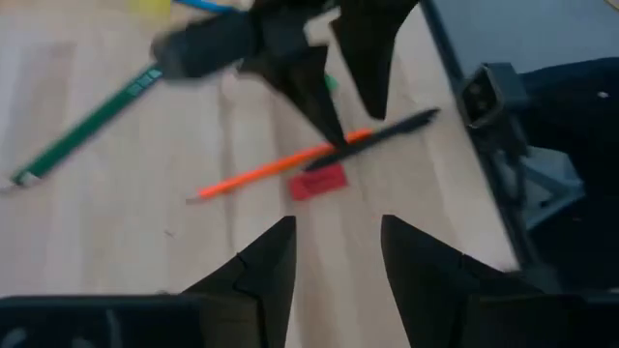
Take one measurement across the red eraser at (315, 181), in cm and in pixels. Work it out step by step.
Actual size ~ 4.8 cm
Edge pixels: (290, 190), (344, 172)
Size in pixels = sqrt((344 - 290)**2 + (190 - 172)**2) = 57 px
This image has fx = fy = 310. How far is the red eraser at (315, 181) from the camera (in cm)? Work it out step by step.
Distance = focal length * actual size / size in pixels = 310 * 4.8 / 57 = 26.1 cm
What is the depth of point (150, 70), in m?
0.30
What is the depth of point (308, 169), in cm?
27.2
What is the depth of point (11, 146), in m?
0.27
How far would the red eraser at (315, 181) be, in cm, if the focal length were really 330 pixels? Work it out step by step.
Distance = focal length * actual size / size in pixels = 330 * 4.8 / 57 = 27.8 cm
